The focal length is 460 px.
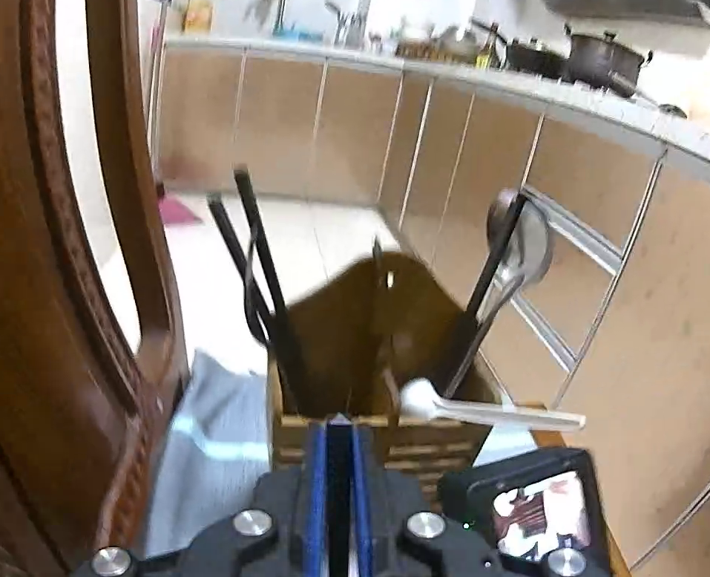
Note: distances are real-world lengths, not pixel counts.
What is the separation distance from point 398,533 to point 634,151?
0.868 meters

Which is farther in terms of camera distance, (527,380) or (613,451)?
(527,380)

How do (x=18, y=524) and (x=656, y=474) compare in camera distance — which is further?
(x=656, y=474)

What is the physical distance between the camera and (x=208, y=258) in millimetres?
1584

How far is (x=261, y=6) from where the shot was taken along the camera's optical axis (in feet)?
7.026

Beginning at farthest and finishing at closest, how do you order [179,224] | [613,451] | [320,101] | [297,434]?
[320,101] → [179,224] → [613,451] → [297,434]

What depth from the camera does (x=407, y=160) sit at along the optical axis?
1920 millimetres

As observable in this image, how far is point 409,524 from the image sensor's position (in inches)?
2.92

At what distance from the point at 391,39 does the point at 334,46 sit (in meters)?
0.300

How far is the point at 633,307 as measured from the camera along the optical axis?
705mm

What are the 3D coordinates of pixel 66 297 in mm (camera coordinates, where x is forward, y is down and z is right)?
(188, 2, -139)

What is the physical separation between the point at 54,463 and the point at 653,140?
899 mm

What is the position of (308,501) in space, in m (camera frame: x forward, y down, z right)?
(0.084, 0.043, -0.009)

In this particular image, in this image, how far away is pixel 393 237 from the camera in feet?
6.791

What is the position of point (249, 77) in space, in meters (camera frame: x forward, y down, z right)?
(1.912, -0.982, -0.475)

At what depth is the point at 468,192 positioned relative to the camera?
1373 millimetres

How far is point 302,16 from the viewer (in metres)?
2.191

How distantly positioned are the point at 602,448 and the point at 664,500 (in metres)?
0.185

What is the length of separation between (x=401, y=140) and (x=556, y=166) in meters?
1.163

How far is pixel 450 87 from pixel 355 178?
2.737 feet

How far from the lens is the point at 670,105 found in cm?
98.0

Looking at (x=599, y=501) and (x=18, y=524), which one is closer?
(x=18, y=524)

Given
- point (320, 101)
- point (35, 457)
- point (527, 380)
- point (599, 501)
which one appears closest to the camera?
point (35, 457)
